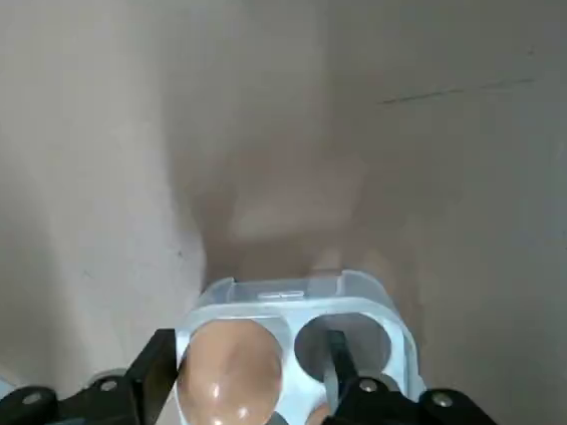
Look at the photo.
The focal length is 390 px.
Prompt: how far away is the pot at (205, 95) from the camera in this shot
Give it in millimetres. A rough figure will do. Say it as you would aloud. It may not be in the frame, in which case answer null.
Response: null

Prompt: How do the brown egg at (230, 372) and pixel (481, 152) compare, which is closer to the camera? It may not be in the frame, in which case answer null.
Response: the brown egg at (230, 372)

